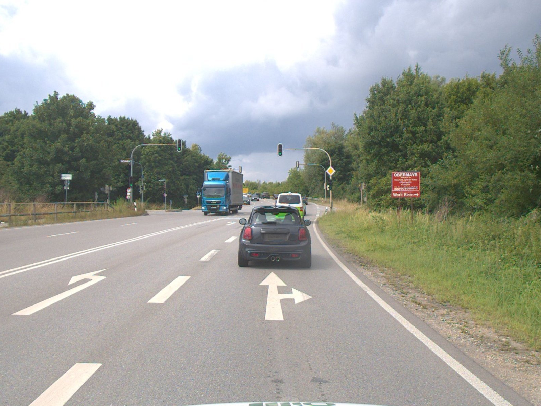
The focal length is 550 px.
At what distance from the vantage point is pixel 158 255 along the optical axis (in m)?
14.9

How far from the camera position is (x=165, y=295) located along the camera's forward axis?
8.77m

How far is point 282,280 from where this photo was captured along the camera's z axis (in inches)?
421

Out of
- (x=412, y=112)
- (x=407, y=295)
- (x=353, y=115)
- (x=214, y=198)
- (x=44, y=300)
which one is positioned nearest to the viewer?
(x=44, y=300)

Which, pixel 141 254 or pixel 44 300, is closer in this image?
pixel 44 300

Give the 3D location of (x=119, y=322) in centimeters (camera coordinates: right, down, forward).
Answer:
(-189, 142, 680)

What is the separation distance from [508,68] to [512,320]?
15079 mm

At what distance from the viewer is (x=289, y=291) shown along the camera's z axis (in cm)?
948

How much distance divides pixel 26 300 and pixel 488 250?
989 cm

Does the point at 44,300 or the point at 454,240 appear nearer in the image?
the point at 44,300

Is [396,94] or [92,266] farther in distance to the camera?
[396,94]

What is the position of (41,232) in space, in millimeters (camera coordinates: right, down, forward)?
(-10009, 1251, 23696)

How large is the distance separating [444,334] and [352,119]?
125 ft

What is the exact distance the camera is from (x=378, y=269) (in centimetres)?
1271

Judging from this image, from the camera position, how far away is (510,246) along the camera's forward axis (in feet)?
37.8

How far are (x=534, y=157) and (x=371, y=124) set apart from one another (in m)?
23.0

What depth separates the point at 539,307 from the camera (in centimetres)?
745

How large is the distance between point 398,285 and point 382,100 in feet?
111

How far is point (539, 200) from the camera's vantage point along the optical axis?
1844 cm

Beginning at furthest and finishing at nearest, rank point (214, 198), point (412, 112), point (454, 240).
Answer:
point (214, 198), point (412, 112), point (454, 240)

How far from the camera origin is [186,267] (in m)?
12.5

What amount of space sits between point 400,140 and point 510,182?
72.7 ft

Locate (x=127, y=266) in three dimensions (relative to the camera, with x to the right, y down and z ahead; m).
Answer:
(-3.27, 1.39, 12.44)
